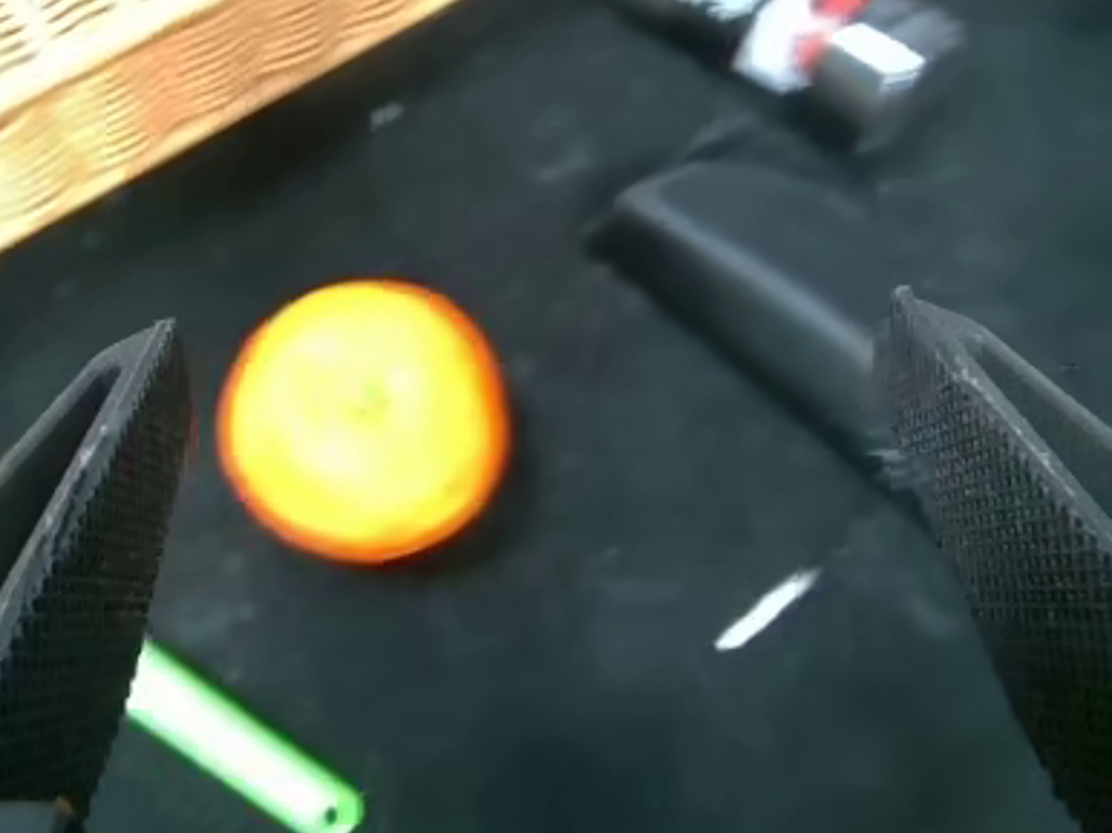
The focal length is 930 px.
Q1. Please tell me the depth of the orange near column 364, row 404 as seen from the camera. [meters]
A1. The orange near column 364, row 404 sits about 0.232 meters away.

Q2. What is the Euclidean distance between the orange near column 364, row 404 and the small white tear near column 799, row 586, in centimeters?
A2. It comes to 15.1 centimeters.

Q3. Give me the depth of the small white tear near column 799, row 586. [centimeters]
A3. 28.6 centimeters or so.

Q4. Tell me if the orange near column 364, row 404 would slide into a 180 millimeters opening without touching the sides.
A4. Yes.

